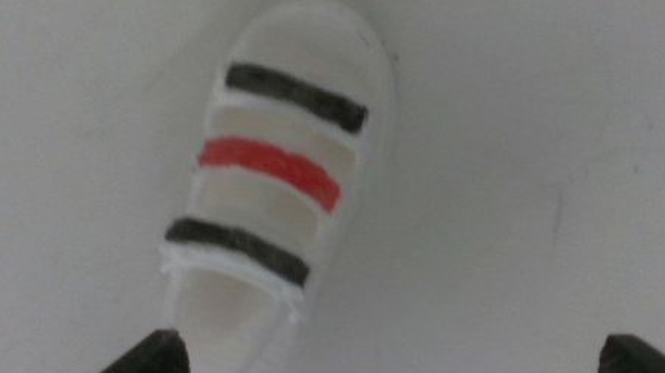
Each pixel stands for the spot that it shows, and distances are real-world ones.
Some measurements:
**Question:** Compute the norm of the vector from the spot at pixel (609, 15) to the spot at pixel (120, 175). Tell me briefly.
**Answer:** Roughly 6.2 in.

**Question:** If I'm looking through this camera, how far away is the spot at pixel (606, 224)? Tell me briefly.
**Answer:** 8.1 in, roughly.

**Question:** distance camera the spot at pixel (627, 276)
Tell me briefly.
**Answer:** It's 8.1 in away.

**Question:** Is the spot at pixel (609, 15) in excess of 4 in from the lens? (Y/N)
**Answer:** Y

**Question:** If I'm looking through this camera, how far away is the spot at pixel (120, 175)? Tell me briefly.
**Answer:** Around 8.5 in.

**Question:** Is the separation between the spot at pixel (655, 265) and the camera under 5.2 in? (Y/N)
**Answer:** N

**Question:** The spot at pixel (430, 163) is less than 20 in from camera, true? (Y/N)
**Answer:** Y

